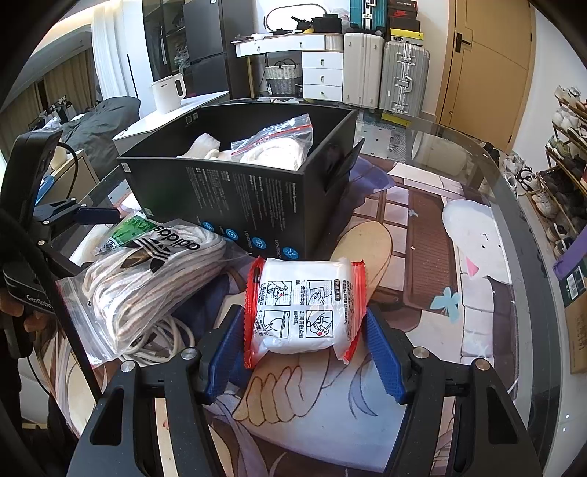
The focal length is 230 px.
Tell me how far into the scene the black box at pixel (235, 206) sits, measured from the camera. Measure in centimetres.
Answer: I'd say 12.1 cm.
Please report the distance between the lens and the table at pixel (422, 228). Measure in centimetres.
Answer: Roughly 17.3 cm from the viewpoint.
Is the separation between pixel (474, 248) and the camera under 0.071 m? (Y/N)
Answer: N.
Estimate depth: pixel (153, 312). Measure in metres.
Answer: Roughly 0.094 m from the viewpoint.
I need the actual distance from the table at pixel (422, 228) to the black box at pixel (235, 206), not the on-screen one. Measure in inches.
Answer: About 5.9 in, straight-line.
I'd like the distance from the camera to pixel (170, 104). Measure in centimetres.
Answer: About 89.5 cm from the camera.
